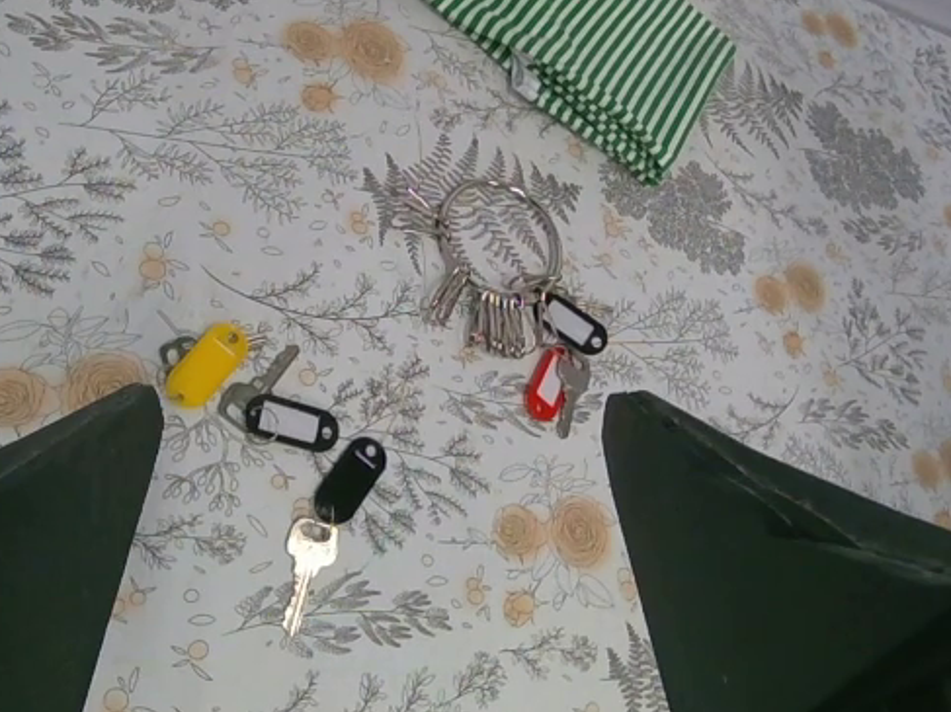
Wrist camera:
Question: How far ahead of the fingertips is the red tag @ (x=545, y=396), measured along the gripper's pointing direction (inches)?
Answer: The red tag @ (x=545, y=396): 6.4 in.

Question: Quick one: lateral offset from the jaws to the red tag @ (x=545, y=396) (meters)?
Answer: It comes to 0.090 m to the right.

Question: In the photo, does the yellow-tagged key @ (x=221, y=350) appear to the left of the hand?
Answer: Yes.

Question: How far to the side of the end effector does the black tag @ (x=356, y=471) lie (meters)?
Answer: 0.016 m to the left to line up with the black tag @ (x=356, y=471).

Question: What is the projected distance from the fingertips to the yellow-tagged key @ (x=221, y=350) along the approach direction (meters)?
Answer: 0.141 m ahead.

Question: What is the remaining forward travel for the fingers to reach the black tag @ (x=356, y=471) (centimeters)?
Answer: I'd say 10.1 cm.

